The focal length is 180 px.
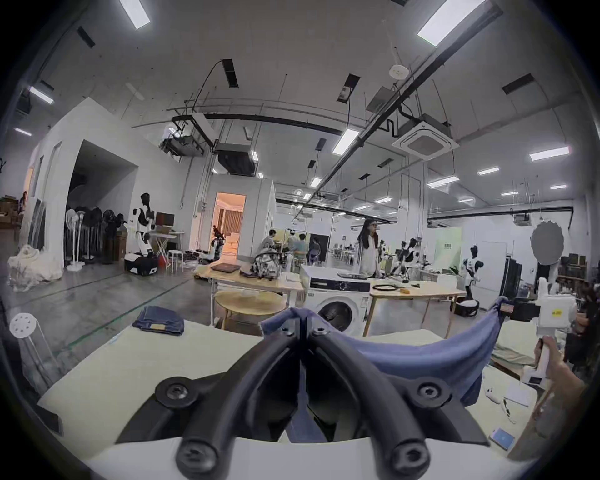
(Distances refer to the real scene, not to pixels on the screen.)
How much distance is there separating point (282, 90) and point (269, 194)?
3.614 m

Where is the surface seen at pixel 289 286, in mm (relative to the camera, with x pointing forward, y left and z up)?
(1520, 91, -399)

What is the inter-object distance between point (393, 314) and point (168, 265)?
16.518 ft

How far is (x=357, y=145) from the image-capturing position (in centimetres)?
393.3

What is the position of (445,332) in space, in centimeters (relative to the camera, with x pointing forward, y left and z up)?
(197.8, -234.0, -149.2)

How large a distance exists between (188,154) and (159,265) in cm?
383.5

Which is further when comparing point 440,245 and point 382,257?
point 382,257

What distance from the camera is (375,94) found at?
3486mm

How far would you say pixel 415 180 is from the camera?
610.2 centimetres

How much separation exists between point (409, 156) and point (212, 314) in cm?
827.2

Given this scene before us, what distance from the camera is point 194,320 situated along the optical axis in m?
1.729

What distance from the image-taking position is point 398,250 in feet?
16.526

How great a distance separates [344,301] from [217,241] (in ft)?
9.108

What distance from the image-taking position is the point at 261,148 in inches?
304.14

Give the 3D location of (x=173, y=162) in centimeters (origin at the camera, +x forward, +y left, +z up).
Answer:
(442.1, 407.9, 252.3)

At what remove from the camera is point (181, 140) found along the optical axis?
3.902 meters

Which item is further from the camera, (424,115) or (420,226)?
(420,226)

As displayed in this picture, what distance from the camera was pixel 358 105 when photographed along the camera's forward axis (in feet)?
13.598

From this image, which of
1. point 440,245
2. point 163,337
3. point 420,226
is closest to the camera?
point 163,337

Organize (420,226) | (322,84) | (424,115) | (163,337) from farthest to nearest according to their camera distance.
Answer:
(420,226) > (322,84) > (424,115) > (163,337)

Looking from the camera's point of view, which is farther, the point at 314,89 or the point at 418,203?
the point at 418,203

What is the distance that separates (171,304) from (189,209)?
4213mm

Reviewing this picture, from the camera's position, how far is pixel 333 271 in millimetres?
1876
